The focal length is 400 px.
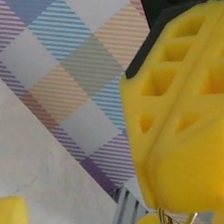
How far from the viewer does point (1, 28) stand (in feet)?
2.380

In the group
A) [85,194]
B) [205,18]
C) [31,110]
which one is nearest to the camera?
[205,18]

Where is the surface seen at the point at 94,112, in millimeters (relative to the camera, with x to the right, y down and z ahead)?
(-34, -1, 759)

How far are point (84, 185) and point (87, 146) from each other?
100mm

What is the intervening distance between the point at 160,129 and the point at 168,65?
24 mm

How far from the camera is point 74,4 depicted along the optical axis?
0.682 meters

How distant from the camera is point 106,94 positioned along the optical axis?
74.1cm

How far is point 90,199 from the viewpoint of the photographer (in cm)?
70.1

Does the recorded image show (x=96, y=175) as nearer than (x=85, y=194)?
No

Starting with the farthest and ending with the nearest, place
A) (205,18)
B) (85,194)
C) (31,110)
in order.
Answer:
(31,110) > (85,194) > (205,18)

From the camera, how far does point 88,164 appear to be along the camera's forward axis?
0.806m

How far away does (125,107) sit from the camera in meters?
0.109

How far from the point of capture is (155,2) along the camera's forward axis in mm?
156

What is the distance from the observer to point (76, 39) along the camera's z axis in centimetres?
70.8

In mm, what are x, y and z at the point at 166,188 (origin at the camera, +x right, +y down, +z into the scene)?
(12, 17, 90)

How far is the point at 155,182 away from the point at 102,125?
67.8 cm

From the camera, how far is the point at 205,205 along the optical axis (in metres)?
0.093

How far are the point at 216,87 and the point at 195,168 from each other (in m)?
0.023

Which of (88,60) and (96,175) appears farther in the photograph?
(96,175)

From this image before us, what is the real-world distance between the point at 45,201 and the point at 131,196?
244 millimetres

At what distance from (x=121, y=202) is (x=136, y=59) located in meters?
0.673

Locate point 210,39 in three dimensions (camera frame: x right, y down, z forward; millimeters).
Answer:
(27, -20, 108)

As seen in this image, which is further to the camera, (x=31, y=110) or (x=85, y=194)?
(x=31, y=110)
